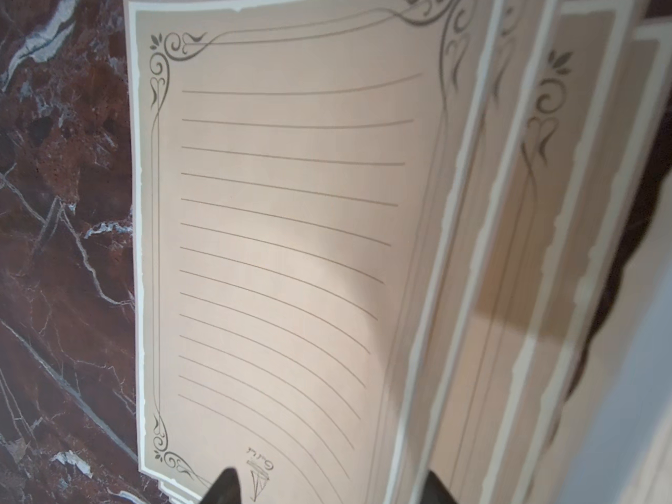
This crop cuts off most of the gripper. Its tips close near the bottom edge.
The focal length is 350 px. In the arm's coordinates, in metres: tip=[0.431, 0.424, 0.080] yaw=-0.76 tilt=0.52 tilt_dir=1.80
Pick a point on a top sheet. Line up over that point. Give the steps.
Top sheet: at (279, 250)
Spot straight below the gripper: (389, 386)
Offset right in the picture ≈ -0.055 m
Offset up in the picture ≈ 0.052 m
Picture right, in the arm's axes = (cos(yaw), sin(yaw)) = (cos(-0.76), sin(-0.76)) = (0.725, -0.689)
Picture up, in the arm's axes = (-sin(yaw), cos(yaw)) = (0.689, 0.725)
Move = offset right × picture right + offset up × picture up = -0.055 × (0.725, -0.689) + 0.052 × (0.689, 0.725) = (-0.004, 0.076) m
Goal = tip + move = (0.431, 0.424) + (-0.004, 0.076) = (0.427, 0.500) m
Distance to move = √((-0.004)² + 0.076²) = 0.076 m
Lined up before the move (within 0.02 m)? 0.076 ≥ 0.02, so no
